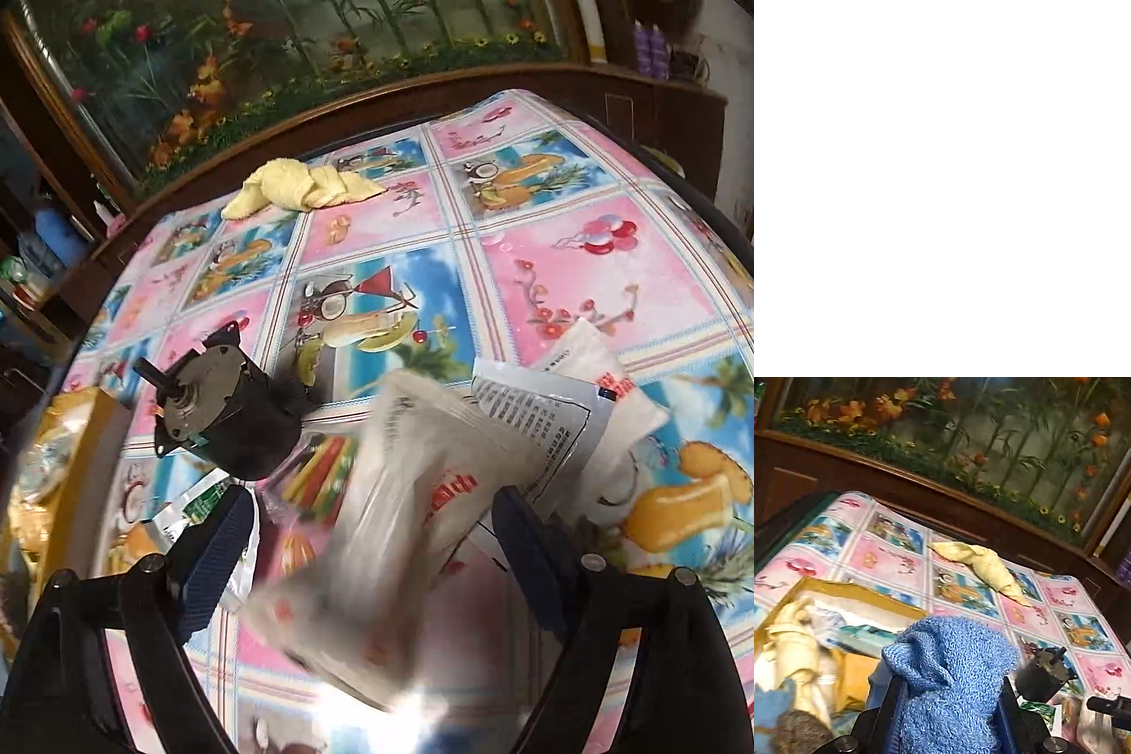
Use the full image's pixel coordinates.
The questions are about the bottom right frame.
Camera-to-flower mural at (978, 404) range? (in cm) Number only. 130.8
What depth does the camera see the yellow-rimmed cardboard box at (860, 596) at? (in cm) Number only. 37.7
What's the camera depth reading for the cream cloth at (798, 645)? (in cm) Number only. 25.1
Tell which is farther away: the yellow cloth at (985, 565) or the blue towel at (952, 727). yellow cloth
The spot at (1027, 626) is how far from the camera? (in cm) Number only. 56.7
